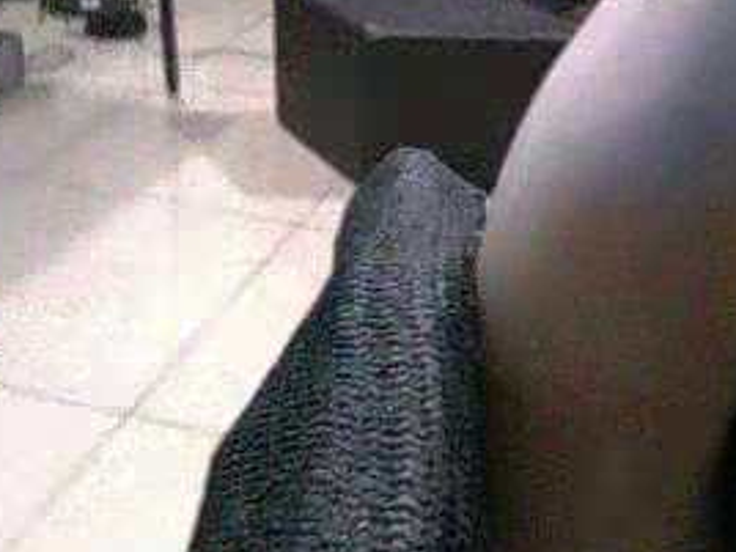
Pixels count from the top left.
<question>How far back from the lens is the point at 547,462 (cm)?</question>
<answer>8 cm</answer>
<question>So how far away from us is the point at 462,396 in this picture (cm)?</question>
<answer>7 cm</answer>
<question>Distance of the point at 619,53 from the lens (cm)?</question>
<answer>7 cm</answer>
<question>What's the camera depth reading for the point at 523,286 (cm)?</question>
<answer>7 cm</answer>
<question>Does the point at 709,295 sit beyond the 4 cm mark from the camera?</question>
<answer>Yes</answer>
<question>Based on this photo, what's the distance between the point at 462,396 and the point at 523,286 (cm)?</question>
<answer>1 cm</answer>
